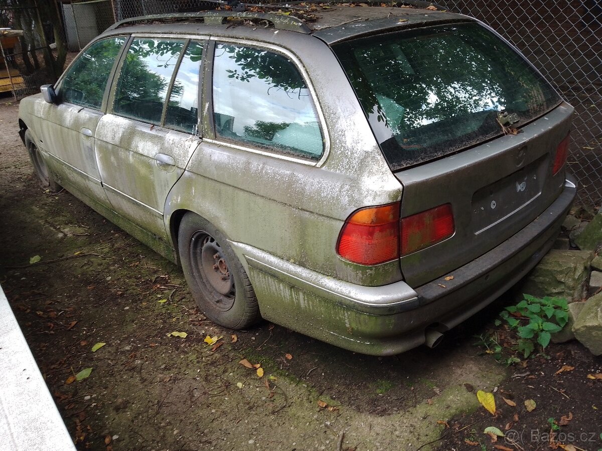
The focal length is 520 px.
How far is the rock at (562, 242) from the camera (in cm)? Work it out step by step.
Endpoints: (553, 245), (570, 245)
Actual size ≈ 12.3 cm
Size in the image = 570 - 553 = 17 px
Distance from the camera = focal length · actual size / size in the image = 520 · 12.3 / 17 = 376.2 cm
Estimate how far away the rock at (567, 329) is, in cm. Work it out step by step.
Endpoints: (573, 302), (562, 342)
Actual size ≈ 23.1 cm
Size in the image = √((573 - 562)² + (342 - 302)²) = 41 px
Distance from the camera = focal length · actual size / size in the image = 520 · 23.1 / 41 = 293.0 cm
